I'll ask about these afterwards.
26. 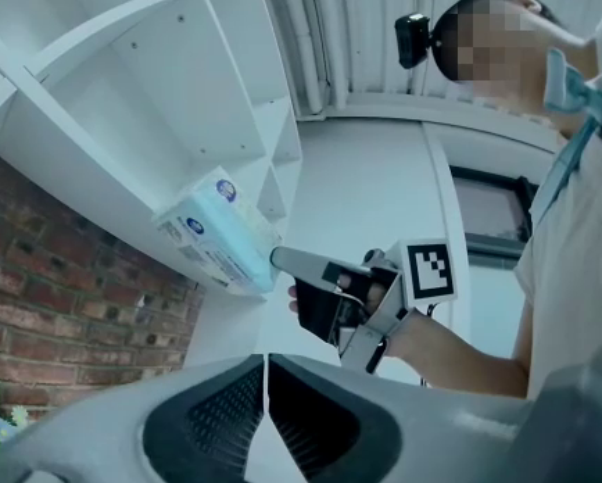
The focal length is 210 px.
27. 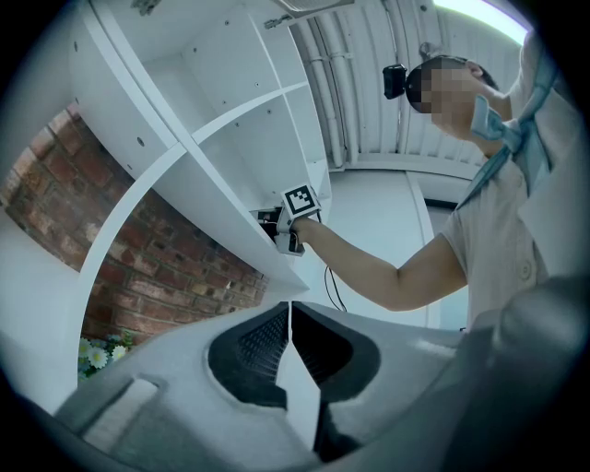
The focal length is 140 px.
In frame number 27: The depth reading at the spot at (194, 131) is 309 millimeters.
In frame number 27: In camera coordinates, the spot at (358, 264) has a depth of 266 millimeters.
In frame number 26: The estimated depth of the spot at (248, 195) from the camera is 486 millimeters.
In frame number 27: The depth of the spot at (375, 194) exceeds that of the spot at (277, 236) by 958 millimeters.
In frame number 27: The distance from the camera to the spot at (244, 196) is 541 millimeters.
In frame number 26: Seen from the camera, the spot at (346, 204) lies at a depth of 1204 millimeters.
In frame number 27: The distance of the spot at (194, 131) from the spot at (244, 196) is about 297 millimeters.
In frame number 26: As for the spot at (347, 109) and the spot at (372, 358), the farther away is the spot at (347, 109).
